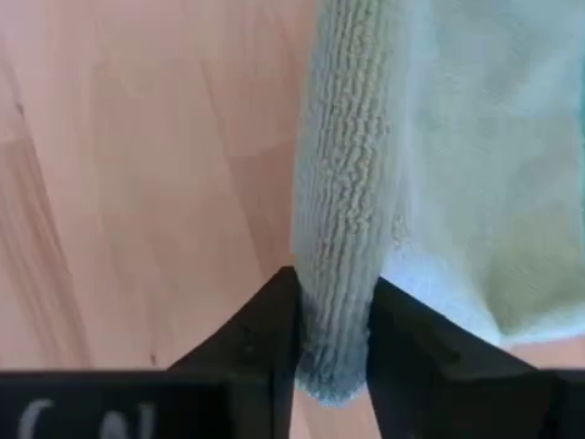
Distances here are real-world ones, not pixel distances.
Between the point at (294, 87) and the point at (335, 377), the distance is 14.7 centimetres.
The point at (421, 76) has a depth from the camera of 19.1 centimetres.
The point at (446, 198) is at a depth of 19.1 centimetres.
